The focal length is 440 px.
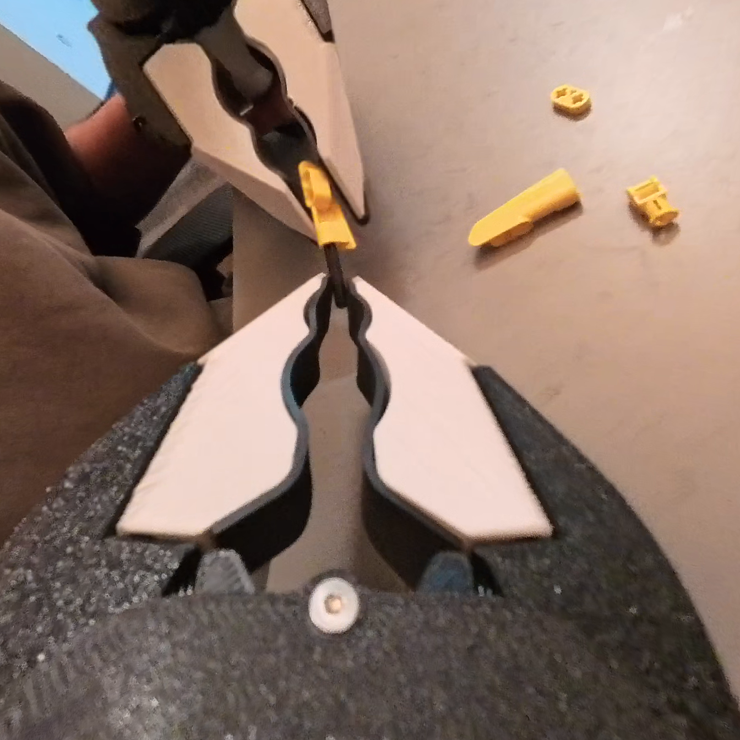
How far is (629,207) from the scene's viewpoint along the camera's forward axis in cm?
14.3

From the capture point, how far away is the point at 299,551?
0.576 ft

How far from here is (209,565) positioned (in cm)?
6.1

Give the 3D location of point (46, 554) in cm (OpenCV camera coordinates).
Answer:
(-4.4, 2.5, 6.1)

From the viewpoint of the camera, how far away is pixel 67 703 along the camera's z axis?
1.83 inches

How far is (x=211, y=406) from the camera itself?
0.085 m

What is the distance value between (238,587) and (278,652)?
11mm

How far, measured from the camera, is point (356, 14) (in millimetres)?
272

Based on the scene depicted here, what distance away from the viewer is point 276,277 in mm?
236

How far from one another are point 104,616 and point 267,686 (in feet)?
0.077

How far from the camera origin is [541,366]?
145mm

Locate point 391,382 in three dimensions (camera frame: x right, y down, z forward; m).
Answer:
(0.004, 0.002, 0.093)

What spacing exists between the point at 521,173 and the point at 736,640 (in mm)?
149

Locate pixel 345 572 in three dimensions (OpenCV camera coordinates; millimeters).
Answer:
(-9, 69, 163)

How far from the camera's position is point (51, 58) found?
9.843 ft

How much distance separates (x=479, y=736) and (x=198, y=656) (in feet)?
0.096
